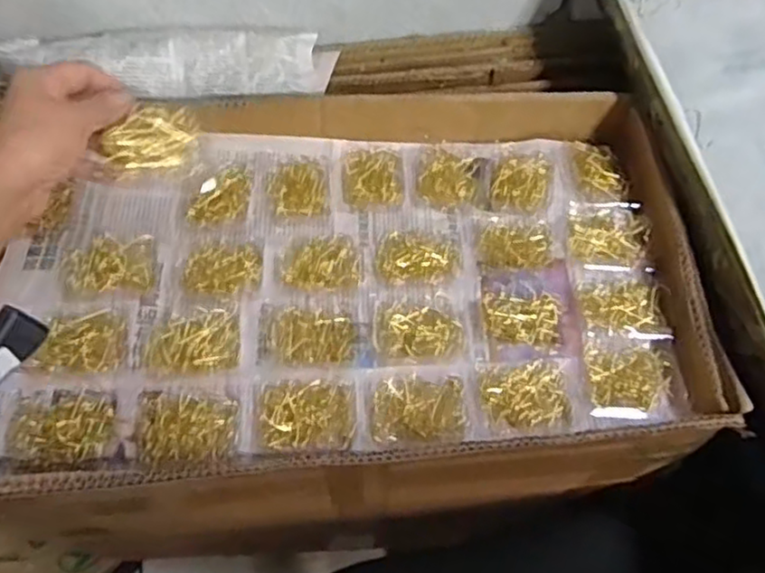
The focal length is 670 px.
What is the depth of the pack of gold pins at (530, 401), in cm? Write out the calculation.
Opposite edges: (479, 398), (571, 398)
Actual size: about 6.8 cm
Size in the image = 571 - 479 = 92 px
Depth = focal length * actual size / size in the image = 670 * 6.8 / 92 = 49.5 cm
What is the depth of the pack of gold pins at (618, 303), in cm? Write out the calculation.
Opposite edges: (576, 301), (659, 301)
Actual size: about 6.6 cm
Size in the image = 659 - 576 = 83 px
Depth = focal length * actual size / size in the image = 670 * 6.6 / 83 = 53.3 cm
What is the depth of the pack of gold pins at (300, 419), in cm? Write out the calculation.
Opposite edges: (256, 415), (354, 415)
Actual size: about 7.0 cm
Size in the image = 354 - 256 = 98 px
Depth = focal length * actual size / size in the image = 670 * 7.0 / 98 = 47.9 cm
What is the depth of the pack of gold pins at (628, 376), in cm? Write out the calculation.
Opposite edges: (585, 376), (673, 375)
Actual size: about 6.6 cm
Size in the image = sqrt((673 - 585)^2 + (376 - 375)^2) = 88 px
Depth = focal length * actual size / size in the image = 670 * 6.6 / 88 = 50.2 cm
